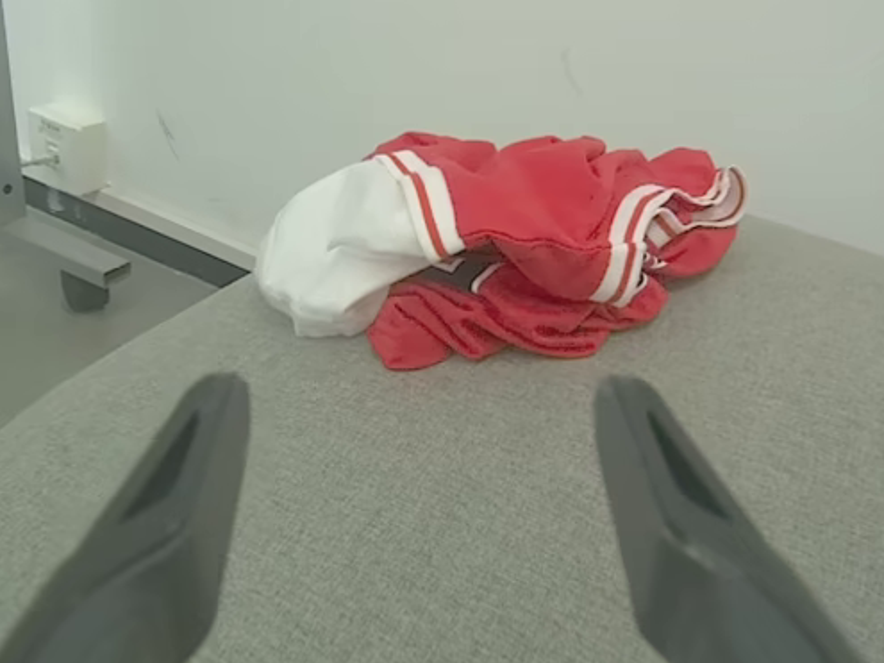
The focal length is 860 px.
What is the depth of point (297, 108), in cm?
88.6
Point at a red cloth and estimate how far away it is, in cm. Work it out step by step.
Pixel: (559, 220)
Edge pixels: (553, 354), (560, 139)
Apparent span = √((560 − 553)² + (354 − 139)²) = 215 px
Actual span ≈ 8.6 cm
Depth = focal length × actual span / apparent span = 860 × 8.6 / 215 = 34.4 cm
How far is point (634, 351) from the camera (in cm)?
36.1
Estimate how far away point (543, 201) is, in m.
0.33
